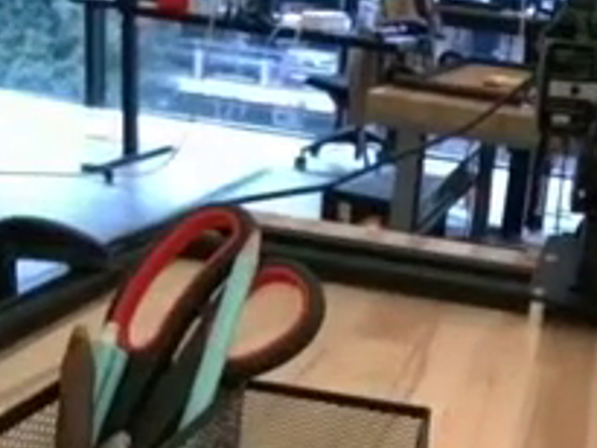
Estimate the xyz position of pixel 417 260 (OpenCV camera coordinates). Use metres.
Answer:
(0.105, 0.031, 0.818)

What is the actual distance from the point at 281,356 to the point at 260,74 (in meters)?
4.061

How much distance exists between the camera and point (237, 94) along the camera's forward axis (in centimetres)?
440.5

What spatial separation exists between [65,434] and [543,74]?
0.361 metres

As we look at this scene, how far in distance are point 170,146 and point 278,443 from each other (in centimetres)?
404.3

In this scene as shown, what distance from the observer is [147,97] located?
4.519 meters

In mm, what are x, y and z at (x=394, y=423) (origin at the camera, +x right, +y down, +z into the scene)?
(49, 102, 480)

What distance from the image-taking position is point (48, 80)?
459.9 centimetres

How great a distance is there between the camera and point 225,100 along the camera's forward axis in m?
4.429

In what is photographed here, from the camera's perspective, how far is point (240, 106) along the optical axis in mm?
4418

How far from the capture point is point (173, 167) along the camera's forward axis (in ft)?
15.425

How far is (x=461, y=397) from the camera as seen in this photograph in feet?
1.914

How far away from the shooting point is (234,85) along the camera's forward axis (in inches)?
173.31

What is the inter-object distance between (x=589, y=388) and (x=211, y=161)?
3975 millimetres

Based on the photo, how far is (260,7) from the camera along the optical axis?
13.485 feet

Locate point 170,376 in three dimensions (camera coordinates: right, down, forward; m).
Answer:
(-0.044, 0.055, 0.349)
